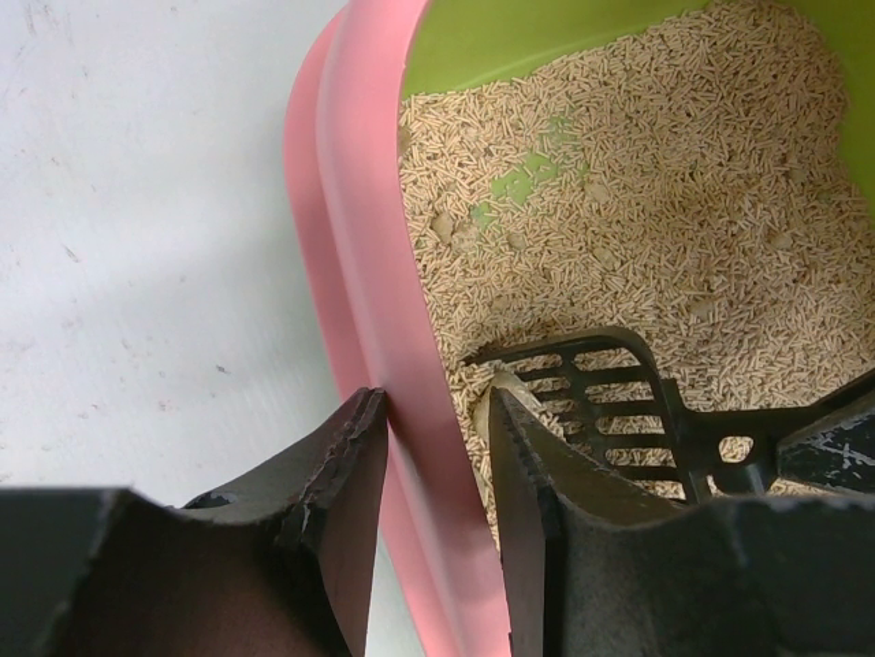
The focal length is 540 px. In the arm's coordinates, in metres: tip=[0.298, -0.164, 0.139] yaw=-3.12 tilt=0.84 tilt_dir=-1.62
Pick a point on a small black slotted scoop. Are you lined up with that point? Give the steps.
Small black slotted scoop: at (818, 444)
Going straight down, the gripper lands at: (438, 398)
Offset right in the picture ~ 0.112 m
Offset up in the picture ~ -0.014 m
Picture right, in the arm's axes = (cos(yaw), sin(yaw)) = (cos(-3.12), sin(-3.12)) = (-1.000, -0.022)
Picture up, in the arm's axes = (-sin(yaw), cos(yaw)) = (0.022, -1.000)
Move = offset right * picture right + offset up * picture up = 0.112 * (-1.000, -0.022) + (-0.014) * (0.022, -1.000) = (-0.112, 0.012) m
New position = tip + move = (0.298, -0.164) + (-0.112, 0.012) = (0.186, -0.152) m
Distance to move = sqrt((-0.112)**2 + 0.012**2) = 0.113 m
Lined up (within 0.02 m)? 0.113 >= 0.02, so no
